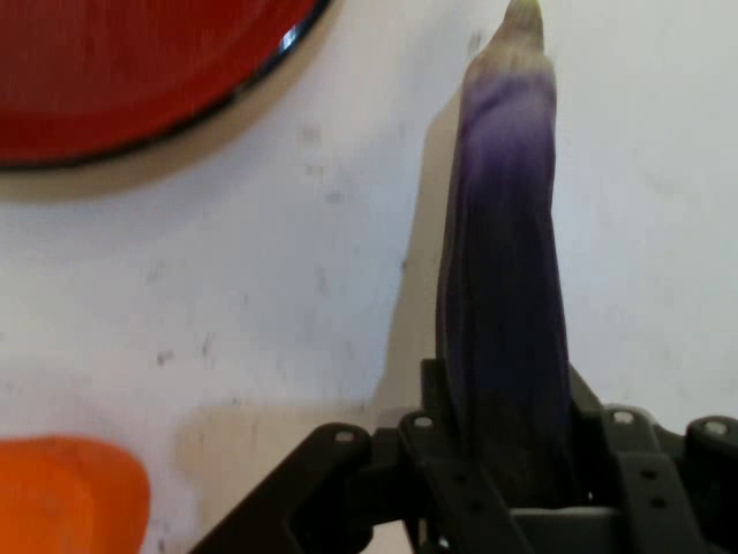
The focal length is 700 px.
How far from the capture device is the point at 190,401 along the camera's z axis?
0.255 metres

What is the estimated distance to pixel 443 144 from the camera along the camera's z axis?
0.854 ft

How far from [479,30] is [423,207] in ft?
0.229

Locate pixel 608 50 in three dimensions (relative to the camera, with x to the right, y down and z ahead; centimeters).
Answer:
(8.8, -8.4, 26.1)

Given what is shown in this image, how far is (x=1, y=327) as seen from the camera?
258 millimetres

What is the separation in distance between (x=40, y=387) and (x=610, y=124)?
0.230 meters

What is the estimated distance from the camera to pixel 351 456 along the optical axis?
13.0 centimetres

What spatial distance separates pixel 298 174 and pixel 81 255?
0.085 metres

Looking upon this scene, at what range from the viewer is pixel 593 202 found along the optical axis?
25.8 cm

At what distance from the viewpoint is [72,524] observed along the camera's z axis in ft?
0.666

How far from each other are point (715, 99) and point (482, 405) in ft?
0.578

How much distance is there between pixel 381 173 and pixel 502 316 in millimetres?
118

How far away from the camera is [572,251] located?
0.841 feet

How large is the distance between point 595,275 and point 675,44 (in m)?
0.091

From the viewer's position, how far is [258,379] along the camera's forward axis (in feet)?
0.838

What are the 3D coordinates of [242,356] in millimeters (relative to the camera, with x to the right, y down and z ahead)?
(-47, 29, 256)

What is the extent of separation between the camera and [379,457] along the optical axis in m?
0.138

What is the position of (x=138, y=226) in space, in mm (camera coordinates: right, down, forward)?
(-86, -18, 260)
